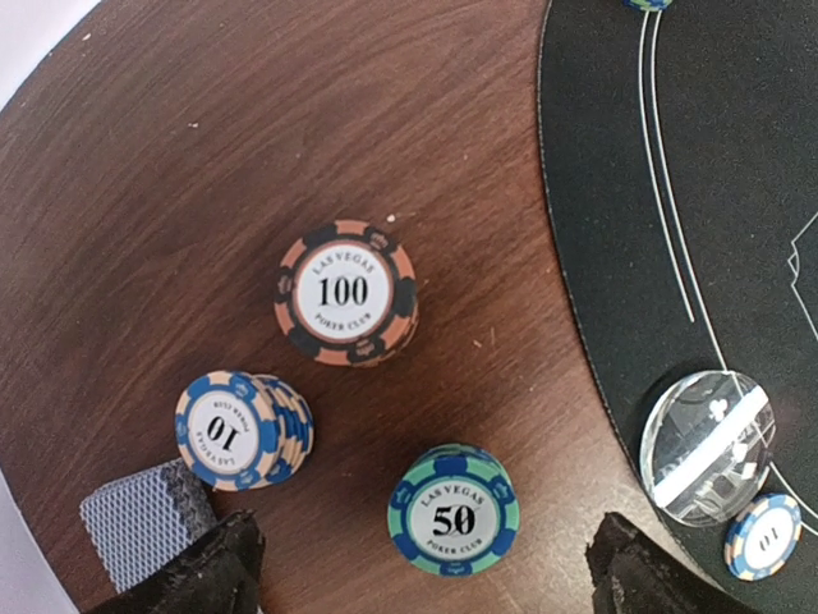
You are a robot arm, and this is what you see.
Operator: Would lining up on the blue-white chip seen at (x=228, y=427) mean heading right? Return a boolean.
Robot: false
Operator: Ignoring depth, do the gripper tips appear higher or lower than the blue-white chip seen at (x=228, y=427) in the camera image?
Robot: lower
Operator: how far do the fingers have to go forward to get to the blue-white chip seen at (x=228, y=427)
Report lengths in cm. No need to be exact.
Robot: 4 centimetres
